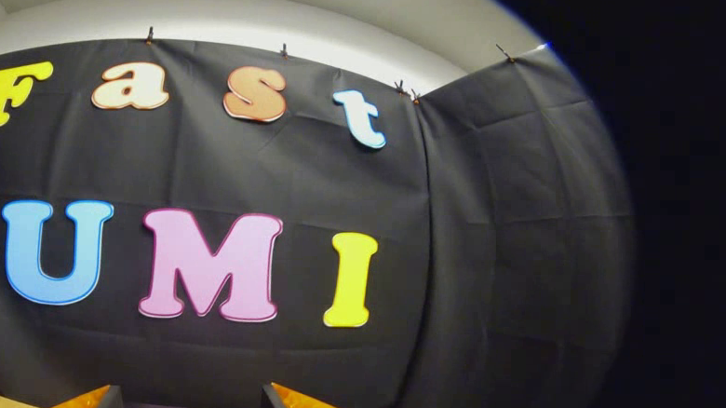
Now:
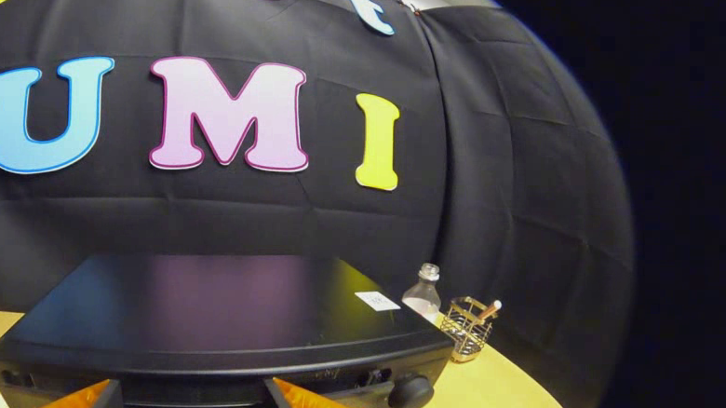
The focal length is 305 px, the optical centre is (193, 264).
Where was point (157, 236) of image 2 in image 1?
[141, 368]
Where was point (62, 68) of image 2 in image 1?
[70, 208]
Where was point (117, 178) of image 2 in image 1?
[113, 315]
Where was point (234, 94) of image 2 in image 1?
[213, 250]
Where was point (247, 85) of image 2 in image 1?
[226, 240]
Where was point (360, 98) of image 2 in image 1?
[337, 239]
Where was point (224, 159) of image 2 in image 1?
[201, 311]
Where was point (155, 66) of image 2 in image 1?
[148, 218]
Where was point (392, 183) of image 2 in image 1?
[361, 320]
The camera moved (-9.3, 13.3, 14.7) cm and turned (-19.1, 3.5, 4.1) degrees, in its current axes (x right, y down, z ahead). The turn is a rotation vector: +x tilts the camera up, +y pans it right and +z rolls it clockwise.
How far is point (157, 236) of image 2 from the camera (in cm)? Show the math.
In image 1: (141, 368)
Lens distortion: too large to triangulate
Depth by eye ≈ 66.5 cm
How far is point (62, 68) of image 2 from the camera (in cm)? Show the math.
In image 1: (70, 208)
Lens distortion: too large to triangulate
Depth by eye ≈ 50.8 cm
